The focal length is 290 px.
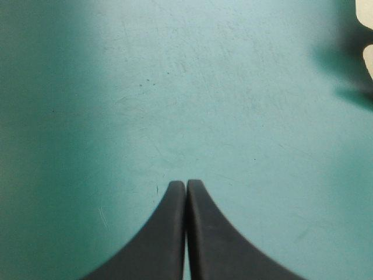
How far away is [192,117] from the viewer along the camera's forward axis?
342 millimetres

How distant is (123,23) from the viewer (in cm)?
43.2

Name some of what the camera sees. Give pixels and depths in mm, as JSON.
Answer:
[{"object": "teal-green cover", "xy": [117, 87], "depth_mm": 354}]

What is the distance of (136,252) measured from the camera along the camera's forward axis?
0.069m

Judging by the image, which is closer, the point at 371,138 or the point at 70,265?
the point at 70,265

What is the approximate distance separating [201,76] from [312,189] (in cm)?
19.2

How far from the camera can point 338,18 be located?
0.517 metres

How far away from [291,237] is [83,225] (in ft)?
0.625

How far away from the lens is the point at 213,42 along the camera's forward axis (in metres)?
0.434

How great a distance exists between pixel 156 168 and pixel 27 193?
0.393ft

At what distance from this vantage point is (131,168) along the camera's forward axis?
293 millimetres

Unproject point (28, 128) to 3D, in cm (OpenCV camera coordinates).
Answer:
(-16.3, 0.3, 30.4)

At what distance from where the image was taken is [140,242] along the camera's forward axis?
7.3 cm

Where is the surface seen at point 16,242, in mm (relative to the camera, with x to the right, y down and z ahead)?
(-139, 97, 240)

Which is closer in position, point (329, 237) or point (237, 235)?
point (237, 235)

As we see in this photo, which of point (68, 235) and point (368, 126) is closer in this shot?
point (68, 235)

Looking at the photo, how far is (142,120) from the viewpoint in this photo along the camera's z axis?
0.331 metres

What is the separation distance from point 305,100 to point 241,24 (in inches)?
6.70
